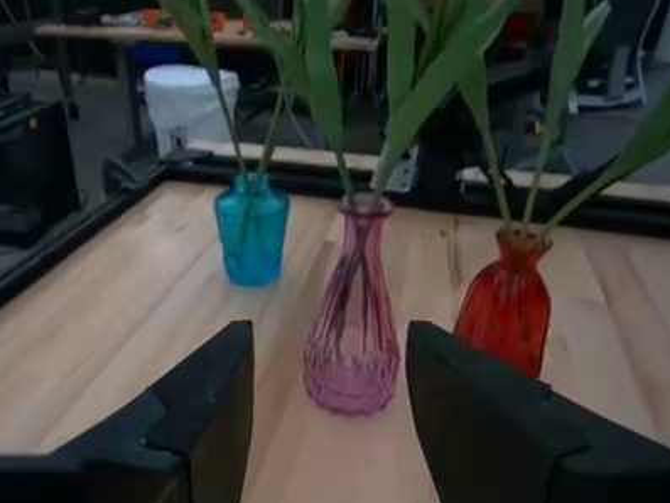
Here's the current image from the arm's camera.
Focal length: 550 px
[INFO] pixel x=90, y=331-pixel x=91, y=390 closer to camera: Pixel x=91, y=390
[INFO] front-most of pixel x=31, y=232, pixel x=416, y=451: Pixel x=416, y=451
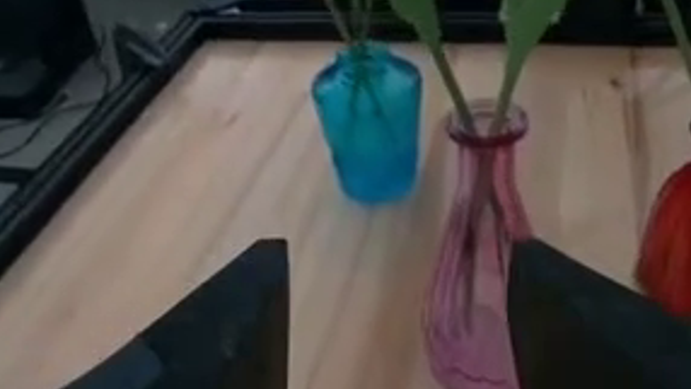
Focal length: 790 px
[INFO] pixel x=303, y=293-pixel x=660, y=30 closer to camera: Pixel x=303, y=293
[INFO] front-most of pixel x=689, y=172, pixel x=163, y=341: Pixel x=163, y=341
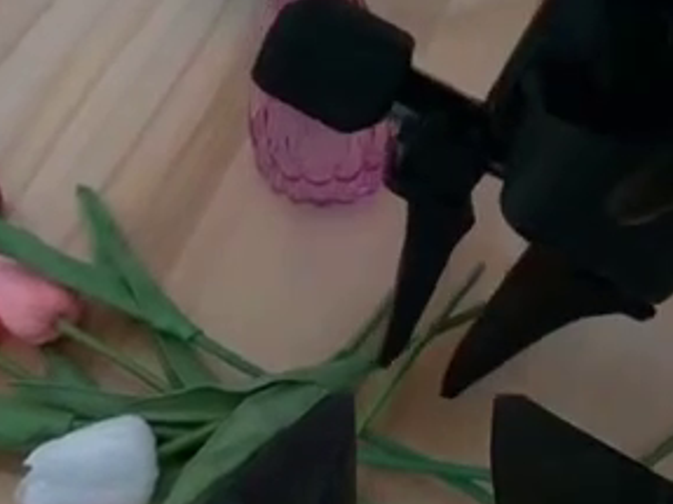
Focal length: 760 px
[INFO] front-most of pixel x=31, y=78, pixel x=603, y=202: Pixel x=603, y=202
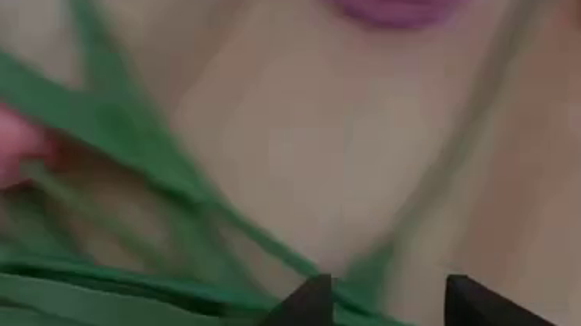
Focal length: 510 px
[INFO] front-most of pixel x=345, y=22, pixel x=44, y=191: Pixel x=44, y=191
